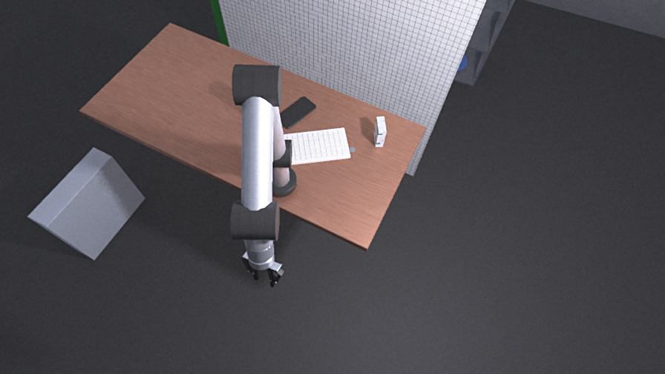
The phone @ (296,112) lies at roughly 5.2 ft from the camera.
The camera sees the box @ (379,131) at a depth of 4.8 ft.
Given the spot at pixel (379,321) and the spot at pixel (306,143), the farther one from the lens is the spot at pixel (379,321).
Between the spot at pixel (275,185) and the spot at pixel (274,210), the one that comes first in depth is the spot at pixel (274,210).
The keyboard @ (318,145) is at a depth of 5.0 ft.
Looking at the spot at pixel (651,352) and the spot at pixel (289,191), the one further back is the spot at pixel (651,352).
